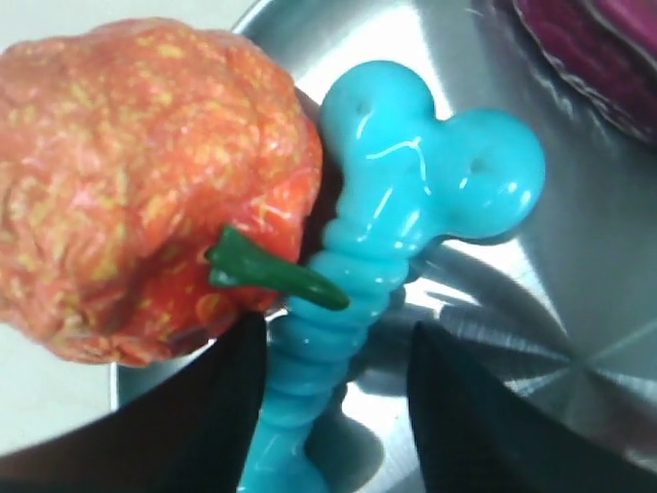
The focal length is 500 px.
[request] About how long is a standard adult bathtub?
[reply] A standard bathtub is about 1.5 metres (5 feet) long.
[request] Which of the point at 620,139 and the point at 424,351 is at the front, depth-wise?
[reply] the point at 424,351
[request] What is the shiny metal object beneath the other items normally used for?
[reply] A metal dish like this is normally used for holding or serving food.
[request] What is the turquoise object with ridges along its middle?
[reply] A toy bone
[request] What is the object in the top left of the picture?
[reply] It is a round, bumpy orange-red object with a green stem, which looks like a toy fruit or vegetable.
